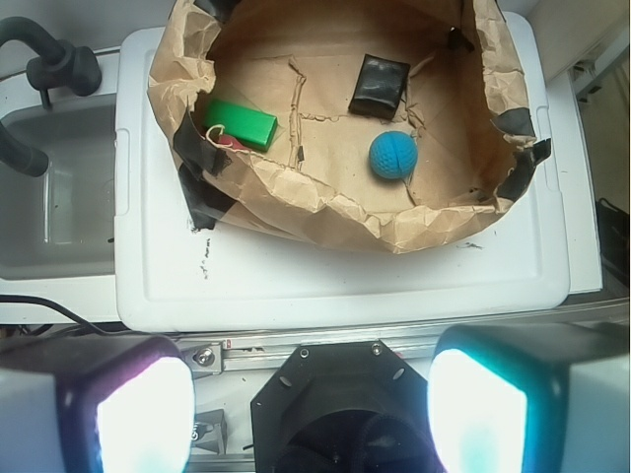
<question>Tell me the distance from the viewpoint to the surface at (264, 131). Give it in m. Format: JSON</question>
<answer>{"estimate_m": 0.283}</answer>
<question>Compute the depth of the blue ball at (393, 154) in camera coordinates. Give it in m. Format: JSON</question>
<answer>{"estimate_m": 0.264}</answer>
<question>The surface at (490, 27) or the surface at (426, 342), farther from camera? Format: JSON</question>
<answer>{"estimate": "surface at (426, 342)"}</answer>
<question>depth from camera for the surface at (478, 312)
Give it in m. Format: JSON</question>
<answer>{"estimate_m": 0.279}</answer>
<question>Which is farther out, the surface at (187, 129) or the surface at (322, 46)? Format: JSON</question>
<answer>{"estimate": "surface at (322, 46)"}</answer>
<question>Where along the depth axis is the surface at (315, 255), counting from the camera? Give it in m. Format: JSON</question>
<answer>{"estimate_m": 0.285}</answer>
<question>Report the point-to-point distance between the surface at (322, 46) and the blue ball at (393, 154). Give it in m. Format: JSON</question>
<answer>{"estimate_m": 0.135}</answer>
